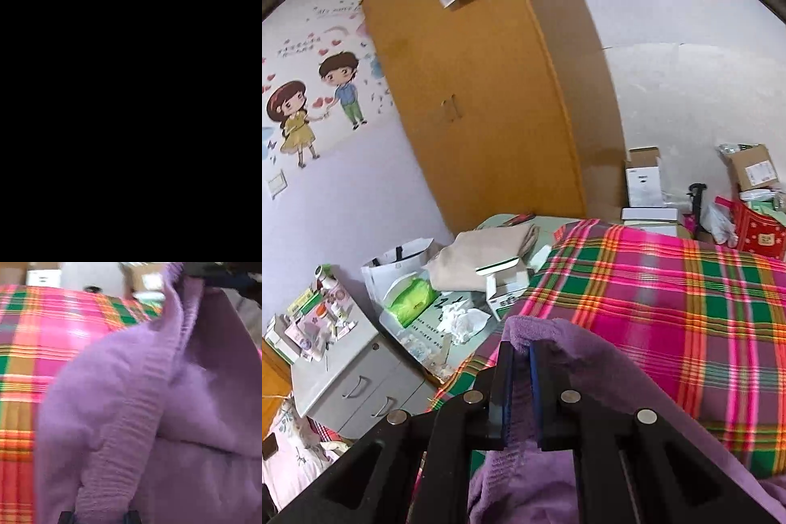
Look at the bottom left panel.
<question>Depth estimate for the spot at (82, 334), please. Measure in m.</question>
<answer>About 0.348 metres from the camera.</answer>
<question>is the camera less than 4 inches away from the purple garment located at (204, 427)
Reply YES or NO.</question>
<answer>NO</answer>
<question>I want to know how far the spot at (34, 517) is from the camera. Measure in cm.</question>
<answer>Roughly 13.3 centimetres.</answer>
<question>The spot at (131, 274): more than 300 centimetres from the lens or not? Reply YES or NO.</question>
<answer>NO</answer>
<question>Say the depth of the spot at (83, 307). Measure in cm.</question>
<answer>Looks like 45.0 centimetres.</answer>
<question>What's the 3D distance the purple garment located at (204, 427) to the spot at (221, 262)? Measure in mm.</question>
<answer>Looks like 149 millimetres.</answer>
